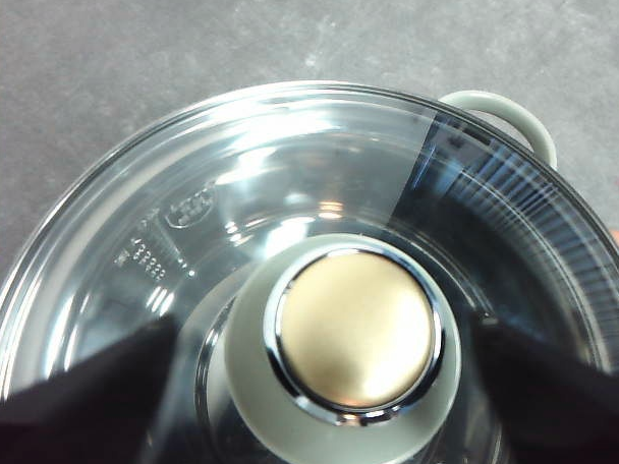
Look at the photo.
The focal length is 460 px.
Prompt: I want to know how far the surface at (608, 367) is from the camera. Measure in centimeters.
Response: 18.4 centimeters.

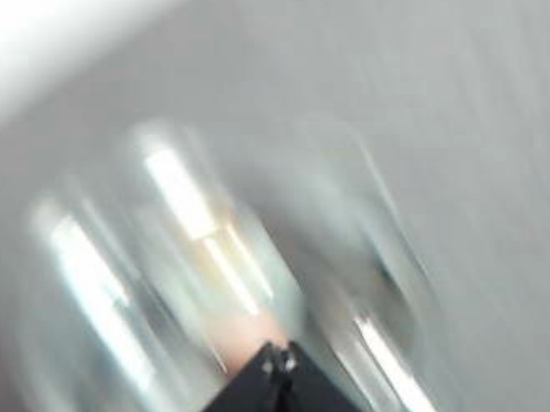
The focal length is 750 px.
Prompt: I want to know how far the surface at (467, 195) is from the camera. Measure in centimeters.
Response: 68.7 centimeters.

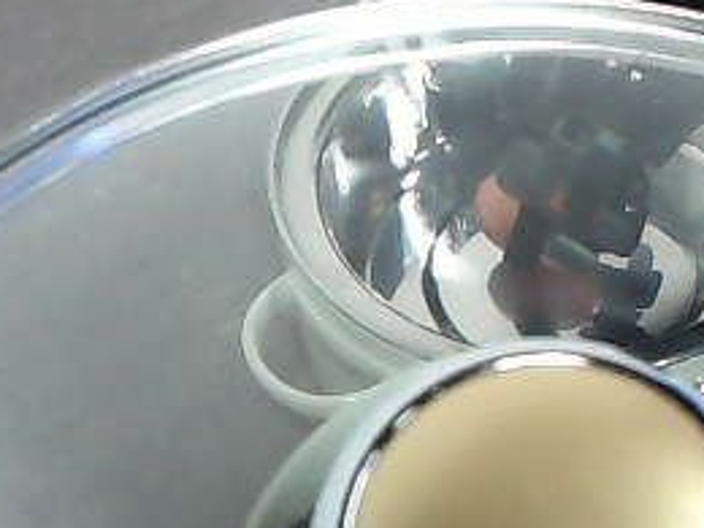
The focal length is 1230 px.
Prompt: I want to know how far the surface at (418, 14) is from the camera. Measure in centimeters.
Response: 19.8 centimeters.

